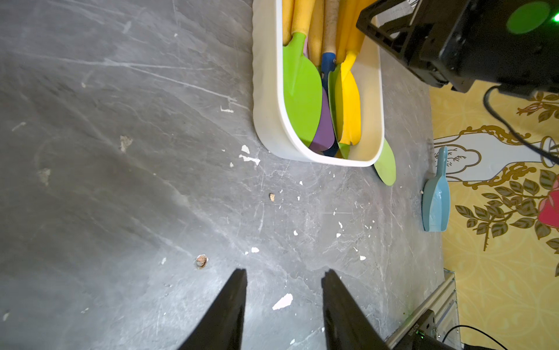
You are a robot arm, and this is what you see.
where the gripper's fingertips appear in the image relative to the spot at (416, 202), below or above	Below.
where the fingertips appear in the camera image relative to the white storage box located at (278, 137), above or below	Below.
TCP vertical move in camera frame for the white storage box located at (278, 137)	Up.
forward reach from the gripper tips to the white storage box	10 cm.
